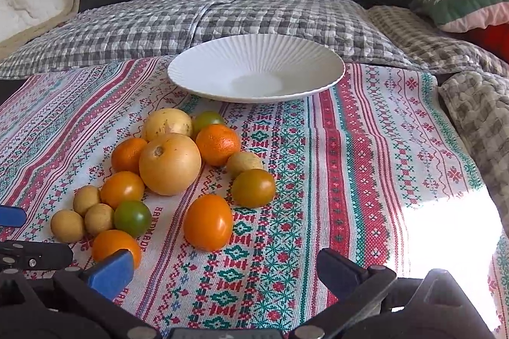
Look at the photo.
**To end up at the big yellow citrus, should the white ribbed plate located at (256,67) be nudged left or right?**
Left.

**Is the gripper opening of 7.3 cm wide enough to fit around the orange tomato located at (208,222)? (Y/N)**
Y.

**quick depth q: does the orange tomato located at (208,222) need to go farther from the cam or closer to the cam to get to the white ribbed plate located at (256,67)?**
Farther.

